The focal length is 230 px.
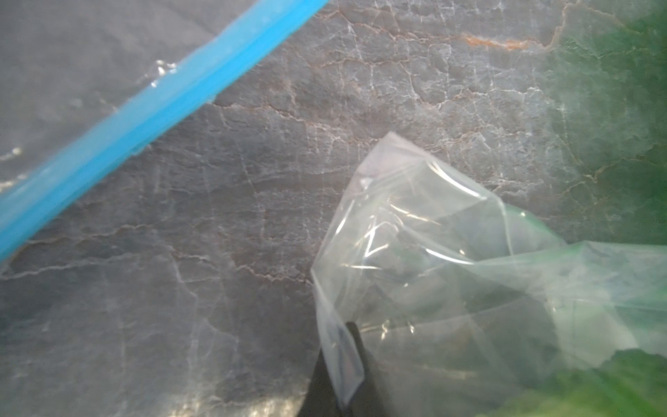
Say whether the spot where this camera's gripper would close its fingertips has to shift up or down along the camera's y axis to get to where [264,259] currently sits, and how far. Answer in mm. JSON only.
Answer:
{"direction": "up", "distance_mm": 28}

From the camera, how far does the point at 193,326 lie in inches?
3.82

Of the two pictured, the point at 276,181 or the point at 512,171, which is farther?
the point at 512,171

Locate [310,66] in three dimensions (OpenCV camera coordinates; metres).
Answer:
(-0.013, -0.066, 0.118)

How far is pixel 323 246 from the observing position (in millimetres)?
113

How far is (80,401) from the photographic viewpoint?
3.38 inches

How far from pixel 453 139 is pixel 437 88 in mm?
30

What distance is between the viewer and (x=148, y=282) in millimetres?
94

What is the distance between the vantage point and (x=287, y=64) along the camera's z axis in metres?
0.115

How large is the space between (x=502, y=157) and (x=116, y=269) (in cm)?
20.5

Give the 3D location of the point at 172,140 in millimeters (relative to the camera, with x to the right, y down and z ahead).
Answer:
(-70, -26, 100)

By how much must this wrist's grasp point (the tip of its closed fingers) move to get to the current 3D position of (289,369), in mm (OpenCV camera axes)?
(-22, 19, 10)

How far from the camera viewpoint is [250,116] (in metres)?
0.109

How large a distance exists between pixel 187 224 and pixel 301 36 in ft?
0.330

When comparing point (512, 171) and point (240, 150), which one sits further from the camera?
point (512, 171)

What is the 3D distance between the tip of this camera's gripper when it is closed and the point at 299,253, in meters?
0.037

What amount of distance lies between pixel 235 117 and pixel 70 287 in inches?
3.45

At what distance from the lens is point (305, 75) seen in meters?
0.117

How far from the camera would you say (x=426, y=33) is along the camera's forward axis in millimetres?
139

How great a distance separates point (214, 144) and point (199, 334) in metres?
0.076

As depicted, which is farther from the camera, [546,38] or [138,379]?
[546,38]

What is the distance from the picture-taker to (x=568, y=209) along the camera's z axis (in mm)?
159

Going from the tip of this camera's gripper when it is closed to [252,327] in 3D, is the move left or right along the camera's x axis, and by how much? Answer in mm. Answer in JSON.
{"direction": "left", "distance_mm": 37}

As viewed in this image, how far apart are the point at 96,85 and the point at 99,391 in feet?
0.364

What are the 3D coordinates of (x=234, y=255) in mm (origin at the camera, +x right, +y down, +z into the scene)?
(-45, 20, 103)
